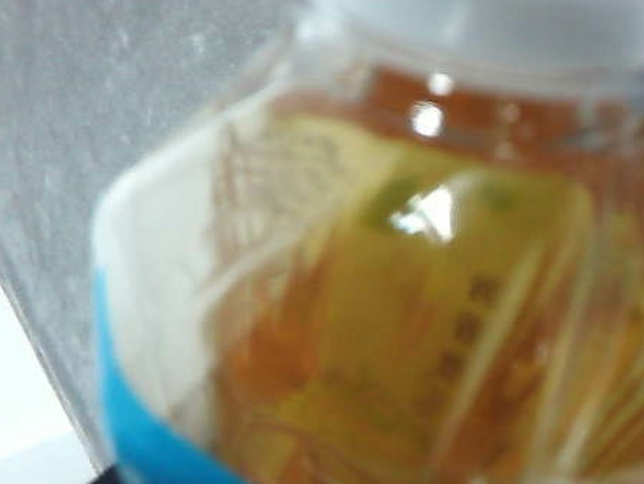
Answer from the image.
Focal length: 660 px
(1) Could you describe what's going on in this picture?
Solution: This is a blurry close-up of a clear plastic container with a whitish top and a blue band near its lower left. Yellowish and orange-brown contents show through the shiny plastic, with dark markings on the yellow part. Behind it is a grey surface, with a bright white area at the lower left.
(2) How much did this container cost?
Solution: Can't tell from the photo.
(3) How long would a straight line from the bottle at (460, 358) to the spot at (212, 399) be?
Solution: 89 mm
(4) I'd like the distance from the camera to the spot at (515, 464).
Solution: 91 mm
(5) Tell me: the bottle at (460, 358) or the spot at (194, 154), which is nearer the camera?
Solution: The bottle at (460, 358)
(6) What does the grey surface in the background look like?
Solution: Mottled grey with pale specks.
